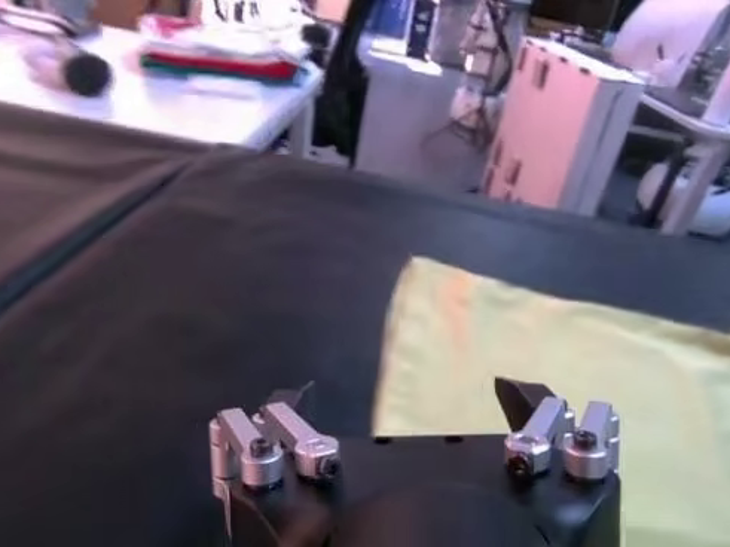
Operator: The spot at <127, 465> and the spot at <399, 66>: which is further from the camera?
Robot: spot at <399, 66>
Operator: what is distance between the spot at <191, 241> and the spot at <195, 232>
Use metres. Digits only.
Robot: 0.016
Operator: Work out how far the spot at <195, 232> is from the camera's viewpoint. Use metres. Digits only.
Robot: 0.458
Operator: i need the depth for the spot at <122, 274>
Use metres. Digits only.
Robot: 0.392
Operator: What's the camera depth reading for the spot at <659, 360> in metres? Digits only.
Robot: 0.400
